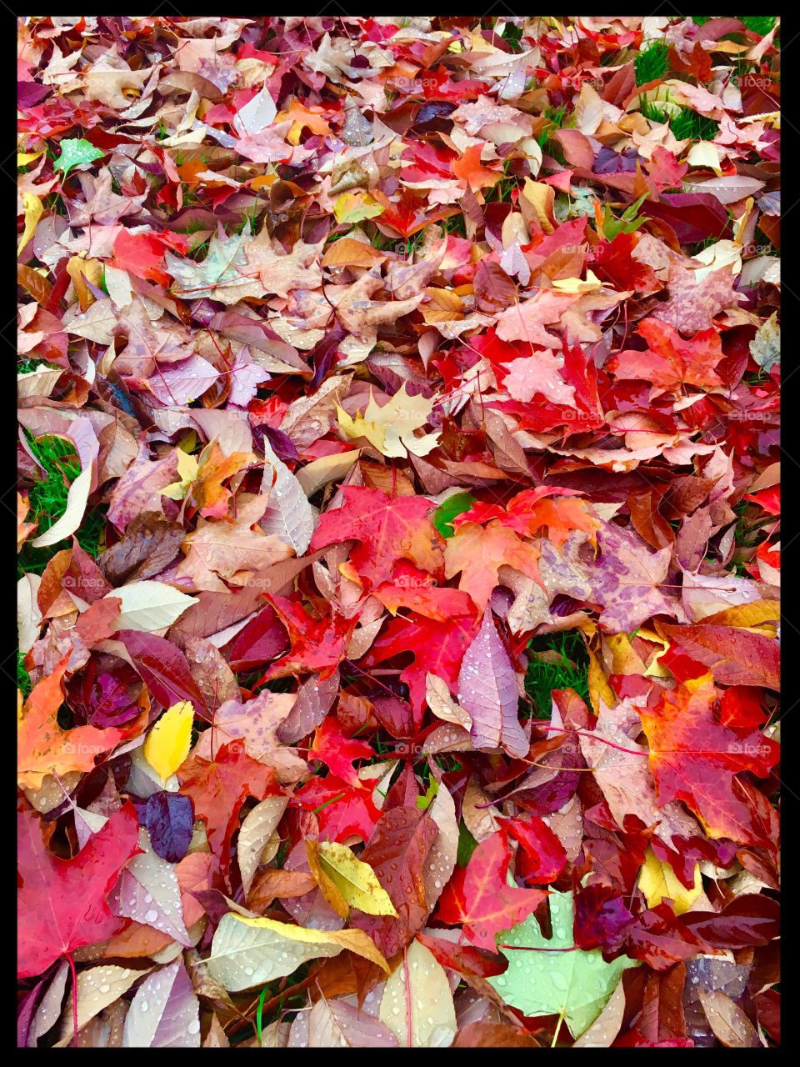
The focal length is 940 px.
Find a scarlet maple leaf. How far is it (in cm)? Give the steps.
Position in the image: (68, 889)
Endpoints: (19, 976), (126, 804)
Size in pixels = sqrt((126 - 19)^2 + (976 - 804)^2) = 203 px
True size ≈ 11.9 cm
Distance from the camera = focal length * true size / size in pixels = 940 * 11.9 / 203 = 55.1 cm
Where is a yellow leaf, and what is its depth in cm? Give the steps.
Position in the image: (277, 949)
Endpoints: (210, 956), (374, 944)
Size in pixels = sqrt((374 - 210)^2 + (956 - 944)^2) = 164 px
True size ≈ 9.5 cm
Distance from the camera = focal length * true size / size in pixels = 940 * 9.5 / 164 = 54.5 cm
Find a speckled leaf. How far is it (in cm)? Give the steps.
Position in the image: (491, 693)
Endpoints: (484, 613), (510, 754)
Size in pixels = sqrt((510 - 484)^2 + (754 - 613)^2) = 143 px
True size ≈ 9.5 cm
Distance from the camera = focal length * true size / size in pixels = 940 * 9.5 / 143 = 62.4 cm
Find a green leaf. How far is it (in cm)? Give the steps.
Position in the image: (557, 970)
Endpoints: (509, 930), (602, 1009)
Size in pixels = sqrt((602 - 509)^2 + (1009 - 930)^2) = 122 px
True size ≈ 7.0 cm
Distance from the camera = focal length * true size / size in pixels = 940 * 7.0 / 122 = 53.9 cm
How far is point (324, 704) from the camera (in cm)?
63.1
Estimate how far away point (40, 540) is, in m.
0.689
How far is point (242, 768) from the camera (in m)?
0.596
